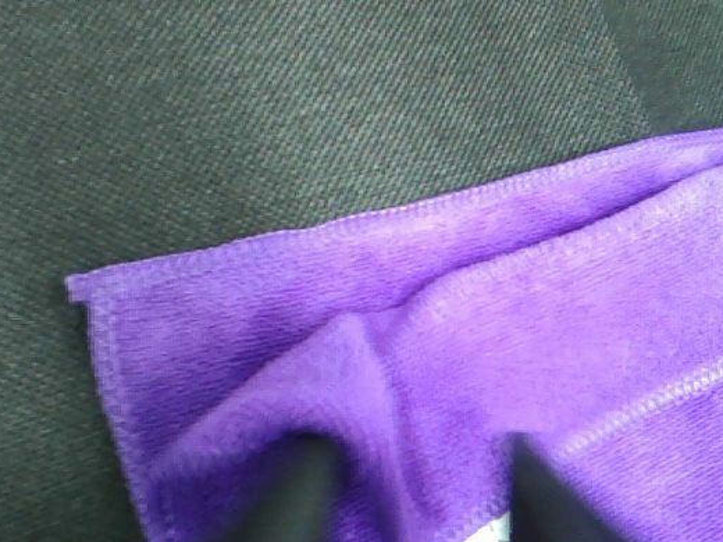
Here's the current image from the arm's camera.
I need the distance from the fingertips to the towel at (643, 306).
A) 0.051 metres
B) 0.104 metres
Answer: B) 0.104 metres
